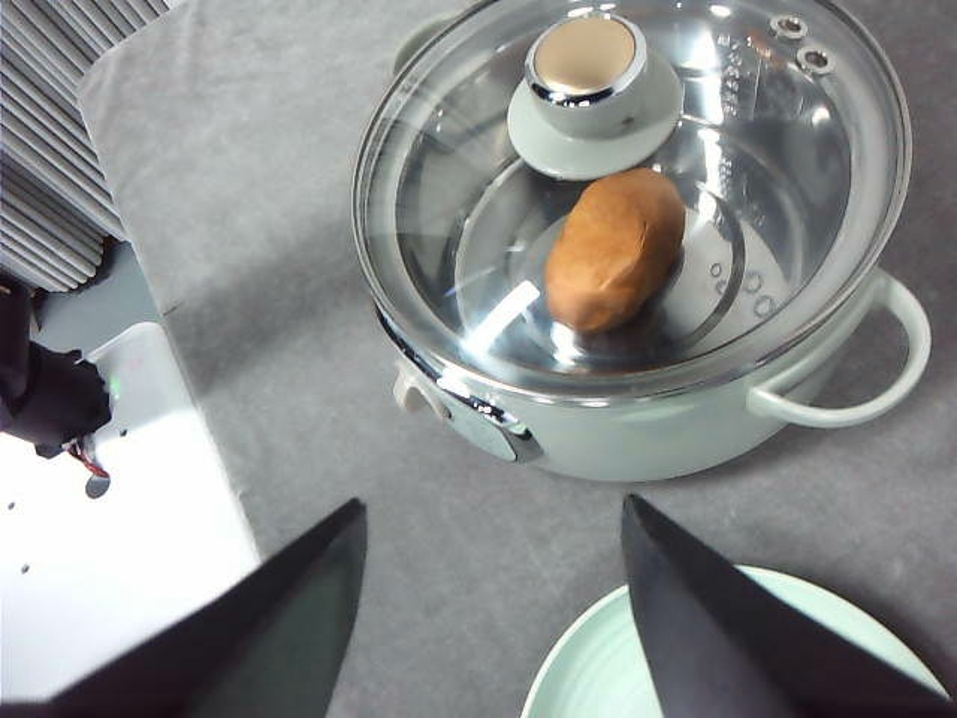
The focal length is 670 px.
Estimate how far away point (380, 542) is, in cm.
40.1
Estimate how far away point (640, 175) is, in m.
0.34
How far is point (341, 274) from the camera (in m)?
0.49
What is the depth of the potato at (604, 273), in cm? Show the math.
Physical size ≈ 9.0 cm
Edges: (576, 331), (655, 172)
Size in pixels = √((655 - 576)² + (331 - 172)²) = 178 px
Depth = focal length · physical size / size in pixels = 670 · 9.0 / 178 = 33.9 cm
